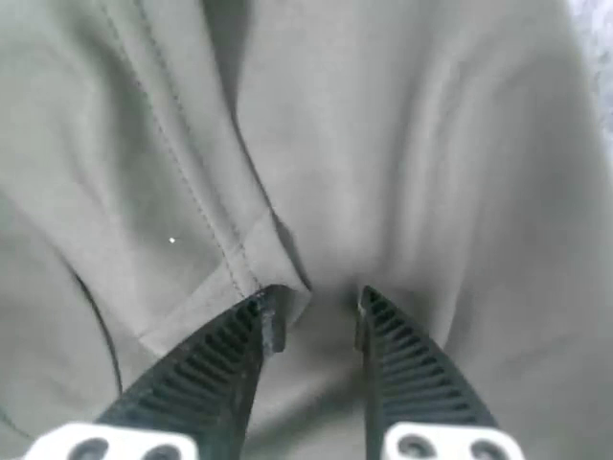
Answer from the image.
Q: Please tell me the depth of the point at (230,443) as seen from the camera. No need to be exact.
A: 0.09 m
Q: Please tell me the depth of the point at (84,147) as seen from the camera. No need to be exact.
A: 0.12 m
Q: Please tell me the depth of the point at (496,29) as seen from the camera. No need to be exact.
A: 0.11 m
Q: Please tell me the depth of the point at (84,96) as seen from the camera. No need to be exact.
A: 0.11 m
Q: Please tell me the depth of the point at (238,269) as seen from the camera. No need to be exact.
A: 0.13 m
